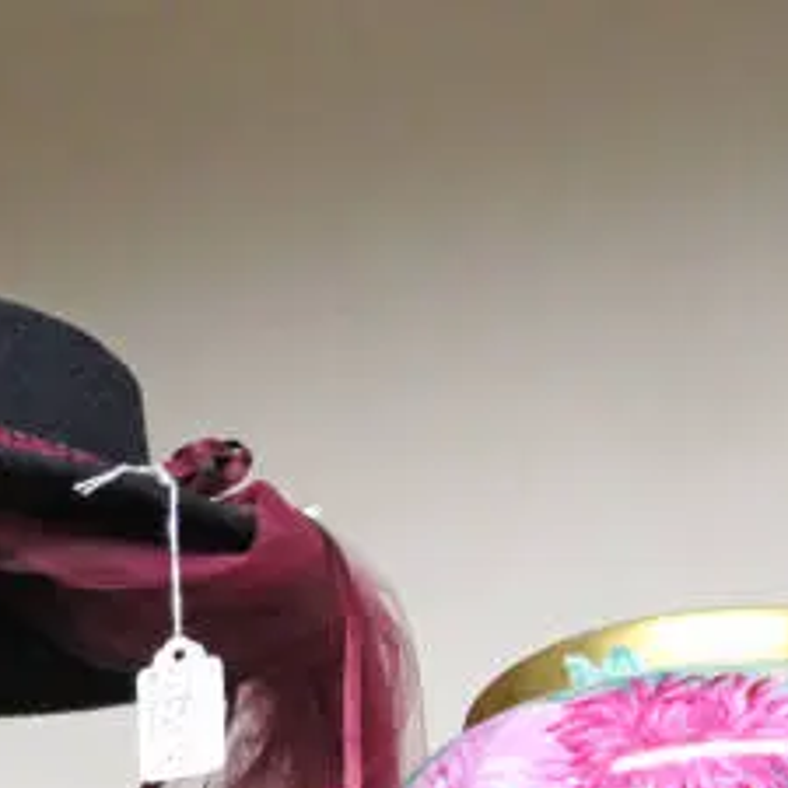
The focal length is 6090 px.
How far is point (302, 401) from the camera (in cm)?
280.6
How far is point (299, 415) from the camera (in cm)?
280.4
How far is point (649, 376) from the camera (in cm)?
274.3
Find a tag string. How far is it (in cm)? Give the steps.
Location: (169, 527)
Edge pixels: (127, 464), (183, 639)
Span in the image = √((183 - 127)² + (639 - 464)²) = 184 px
True span ≈ 6.8 cm
Distance = focal length × true span / span in the image = 6090 × 6.8 / 184 = 225.1 cm
